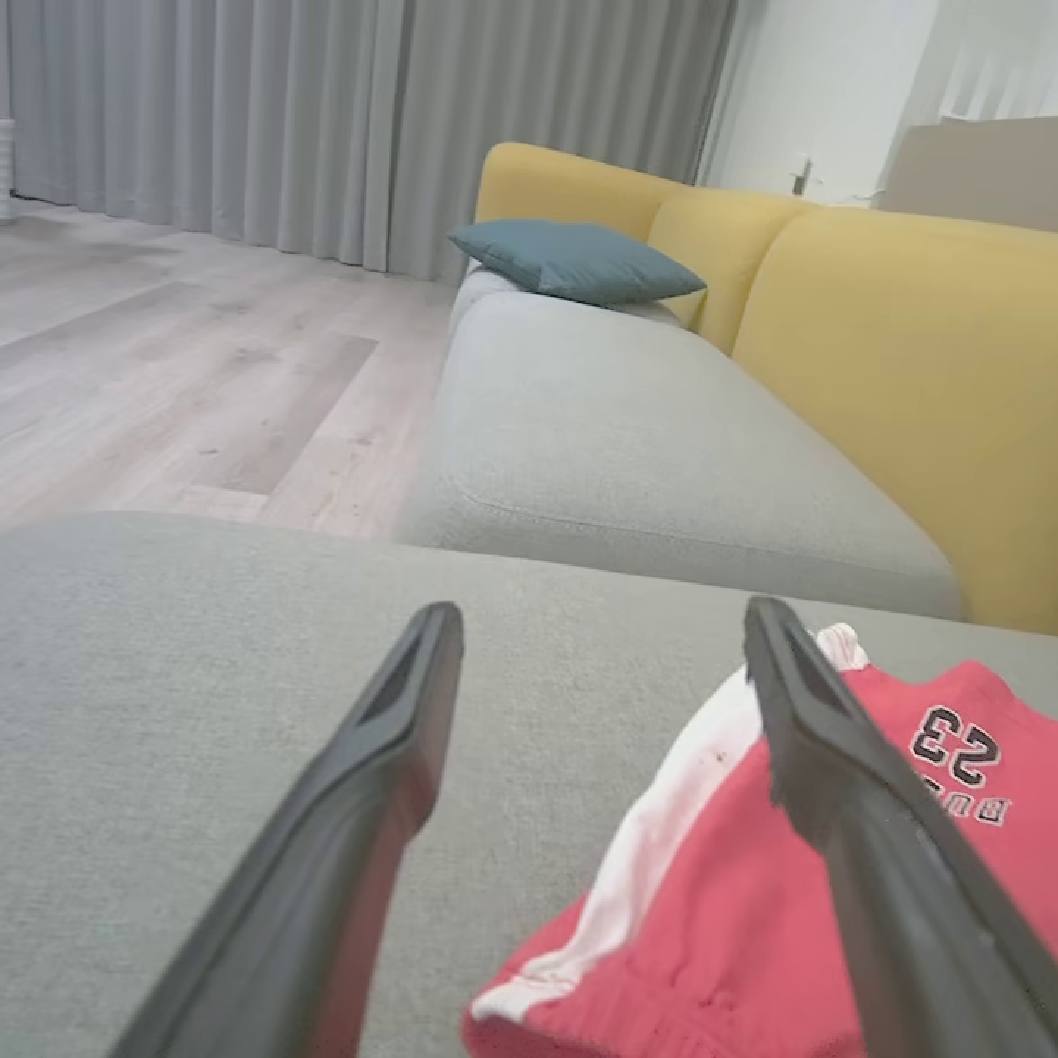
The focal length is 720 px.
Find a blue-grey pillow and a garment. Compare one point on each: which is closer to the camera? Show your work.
Blue-grey pillow: pixel (575, 262), depth ≈ 161.3 cm
Garment: pixel (686, 967), depth ≈ 16.2 cm
Compare the depths: 16.2 < 161.3
Closer to the camera: garment
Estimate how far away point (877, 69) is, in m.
1.799
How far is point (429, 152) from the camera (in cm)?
328.0
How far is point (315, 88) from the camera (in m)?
3.085
